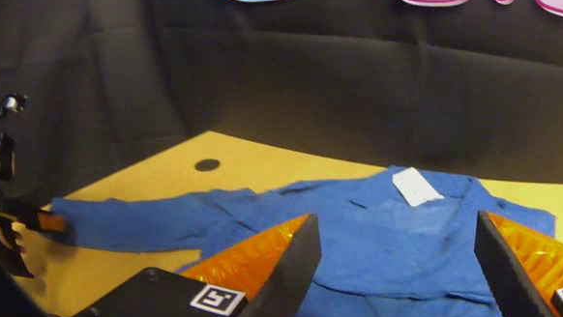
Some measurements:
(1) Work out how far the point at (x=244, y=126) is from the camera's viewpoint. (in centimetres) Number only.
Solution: 68.7
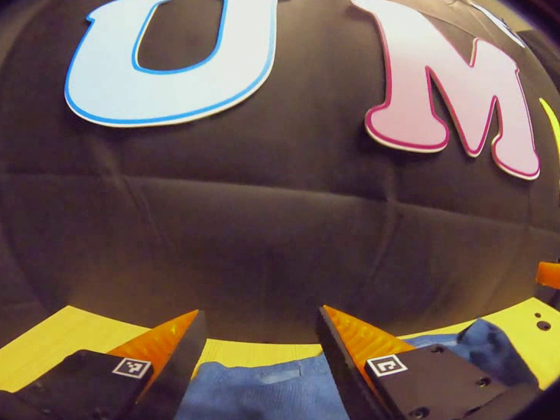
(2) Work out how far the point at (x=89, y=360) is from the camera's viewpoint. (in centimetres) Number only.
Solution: 5.5
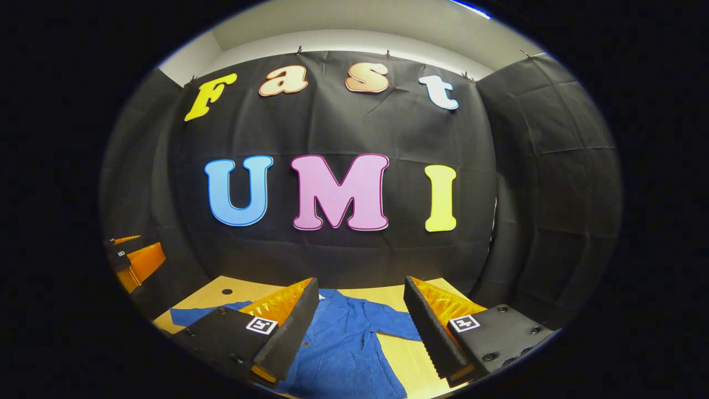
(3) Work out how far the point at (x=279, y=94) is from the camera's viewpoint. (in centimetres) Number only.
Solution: 61.0
